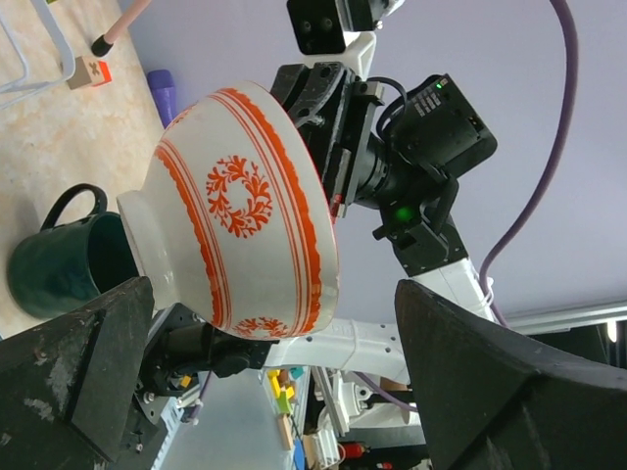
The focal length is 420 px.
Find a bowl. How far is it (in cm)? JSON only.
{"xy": [227, 220], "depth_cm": 14.1}
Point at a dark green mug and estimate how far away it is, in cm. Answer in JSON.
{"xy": [72, 261], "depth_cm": 33.3}
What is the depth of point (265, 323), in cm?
15.8
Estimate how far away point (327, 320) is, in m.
0.163
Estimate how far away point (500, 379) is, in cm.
7.9
